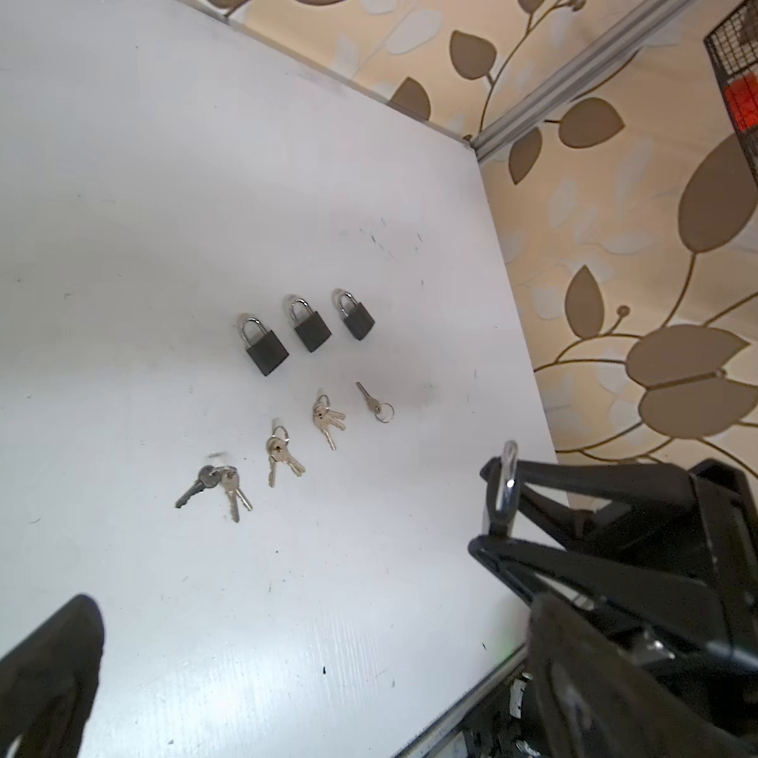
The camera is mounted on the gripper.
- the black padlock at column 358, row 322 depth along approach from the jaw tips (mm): 378
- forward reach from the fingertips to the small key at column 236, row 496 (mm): 203
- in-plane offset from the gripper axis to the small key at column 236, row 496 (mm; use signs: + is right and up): (-62, -143)
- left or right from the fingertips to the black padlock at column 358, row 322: right
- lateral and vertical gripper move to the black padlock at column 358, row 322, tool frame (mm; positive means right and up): (50, -68)
